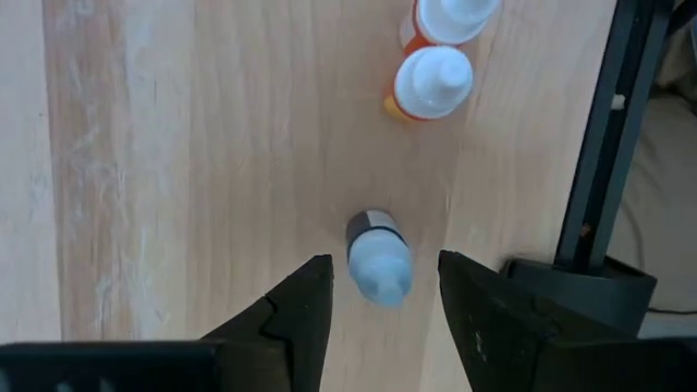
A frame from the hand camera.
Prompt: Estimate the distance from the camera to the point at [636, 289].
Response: About 13.3cm.

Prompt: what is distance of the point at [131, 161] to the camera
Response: About 12.1cm.

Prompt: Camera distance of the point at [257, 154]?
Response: About 12.2cm.

